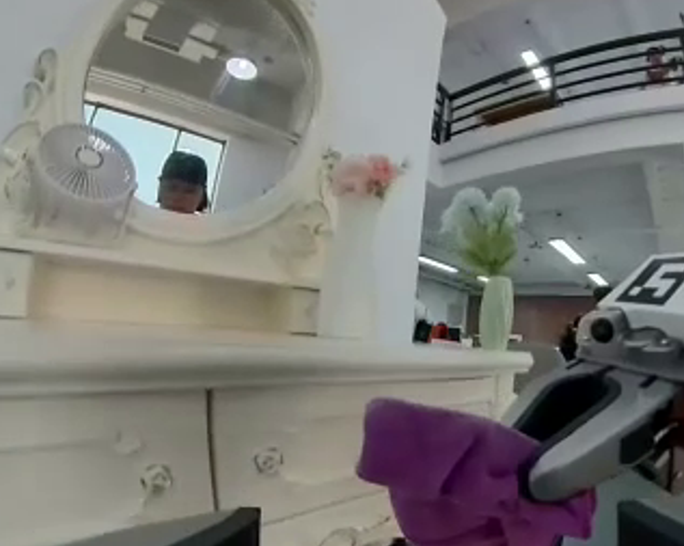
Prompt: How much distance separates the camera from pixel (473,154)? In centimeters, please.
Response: 301.7 cm

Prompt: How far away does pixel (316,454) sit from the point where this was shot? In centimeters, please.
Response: 26.1 cm

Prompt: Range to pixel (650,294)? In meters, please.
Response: 0.148 m

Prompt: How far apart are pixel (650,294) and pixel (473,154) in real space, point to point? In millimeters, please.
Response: 3274 mm

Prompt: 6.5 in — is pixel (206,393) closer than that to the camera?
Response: no

